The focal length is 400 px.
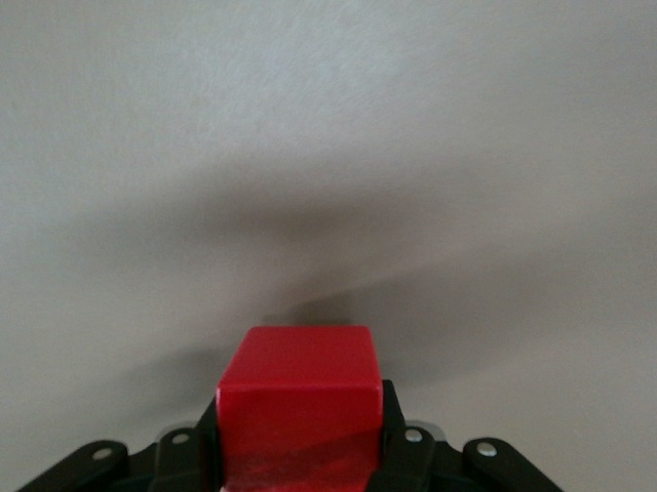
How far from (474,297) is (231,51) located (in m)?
0.14

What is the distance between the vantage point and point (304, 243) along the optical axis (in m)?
0.17

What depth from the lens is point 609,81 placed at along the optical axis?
0.521 ft

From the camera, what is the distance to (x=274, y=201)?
16.0 centimetres

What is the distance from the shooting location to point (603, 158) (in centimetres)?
16.7

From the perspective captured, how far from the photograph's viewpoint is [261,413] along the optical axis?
0.371 ft

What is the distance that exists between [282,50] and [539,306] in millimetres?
156

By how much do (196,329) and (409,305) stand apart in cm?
9.3

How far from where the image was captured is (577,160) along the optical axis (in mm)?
166

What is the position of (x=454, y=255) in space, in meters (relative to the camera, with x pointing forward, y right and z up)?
(0.173, 0.053, -0.002)

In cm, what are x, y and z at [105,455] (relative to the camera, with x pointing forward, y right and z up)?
(10.5, -6.0, -5.5)

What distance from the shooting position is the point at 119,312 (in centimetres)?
16.6

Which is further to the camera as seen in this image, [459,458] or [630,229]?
[630,229]

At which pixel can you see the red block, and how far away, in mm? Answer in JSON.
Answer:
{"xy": [298, 405], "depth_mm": 113}

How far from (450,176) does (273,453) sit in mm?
121

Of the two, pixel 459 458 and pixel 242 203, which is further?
pixel 242 203

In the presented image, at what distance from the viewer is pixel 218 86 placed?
147 millimetres

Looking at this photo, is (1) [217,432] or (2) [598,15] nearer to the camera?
(1) [217,432]
